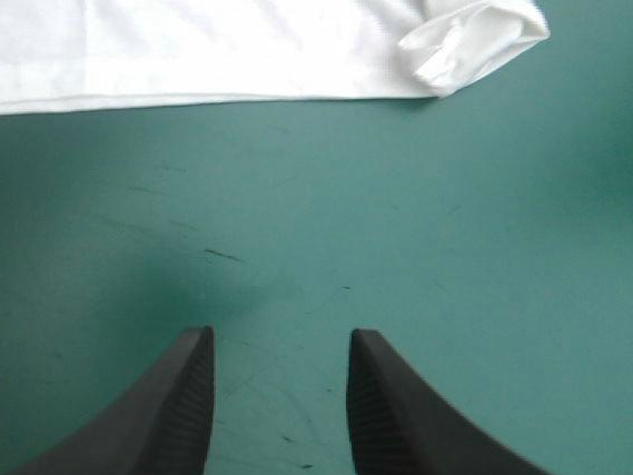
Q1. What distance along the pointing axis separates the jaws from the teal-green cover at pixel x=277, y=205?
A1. 0.193 metres

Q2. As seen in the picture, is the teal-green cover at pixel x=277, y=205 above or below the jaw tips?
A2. Above

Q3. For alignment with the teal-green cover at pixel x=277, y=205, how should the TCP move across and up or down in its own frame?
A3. Left by 0.001 metres, down by 0.028 metres

